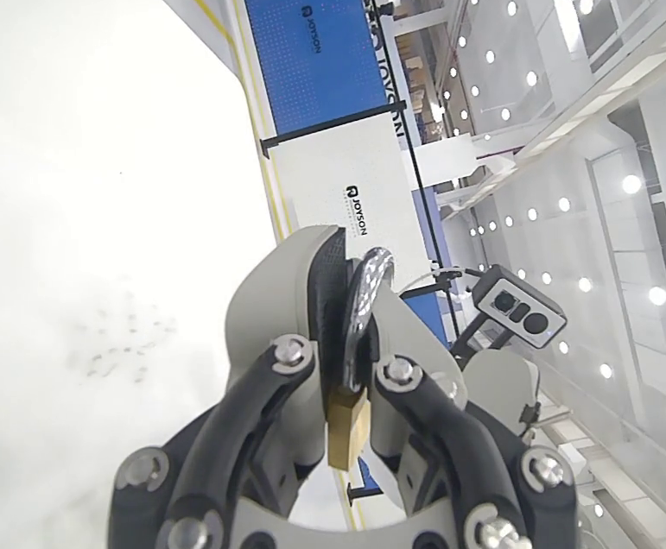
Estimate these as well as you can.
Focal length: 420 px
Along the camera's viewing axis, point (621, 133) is 4788 mm out.
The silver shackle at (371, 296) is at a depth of 116 mm.
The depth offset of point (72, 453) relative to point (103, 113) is -87 mm.
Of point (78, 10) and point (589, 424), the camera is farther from point (589, 424).
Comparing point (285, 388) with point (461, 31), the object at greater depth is point (461, 31).
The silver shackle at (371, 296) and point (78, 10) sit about 359 mm from each other.
